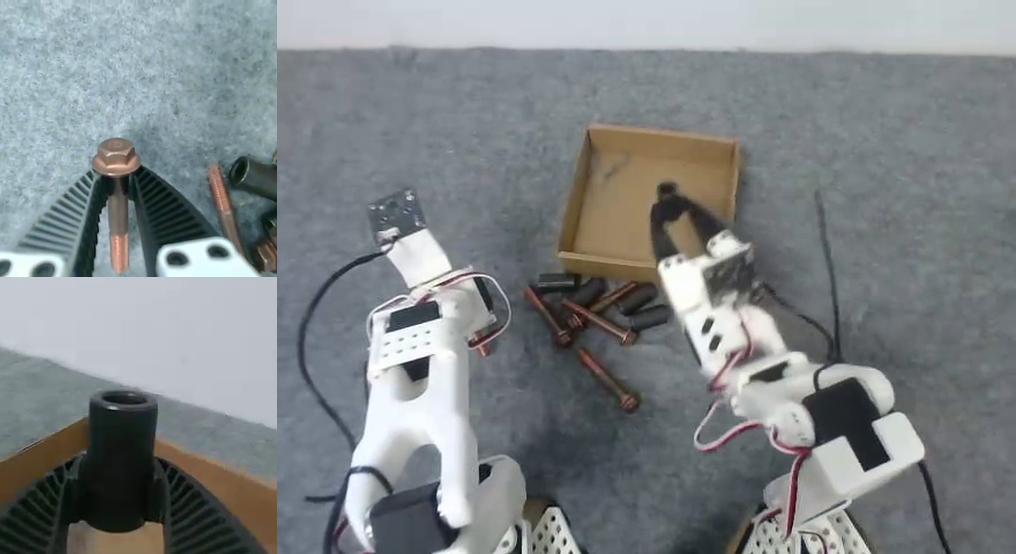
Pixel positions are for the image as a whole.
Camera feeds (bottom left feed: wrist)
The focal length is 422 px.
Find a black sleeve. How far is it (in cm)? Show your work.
Location: (121, 454)
Endpoints: (83, 457), (153, 464)
Span in the image = √((153 − 83)² + (464 − 457)²) = 70 px
Actual span ≈ 1.9 cm
Depth = focal length × actual span / span in the image = 422 × 1.9 / 70 = 11.5 cm
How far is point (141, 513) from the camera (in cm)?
11.4
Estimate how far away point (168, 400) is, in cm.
44.6
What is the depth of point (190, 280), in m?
0.41
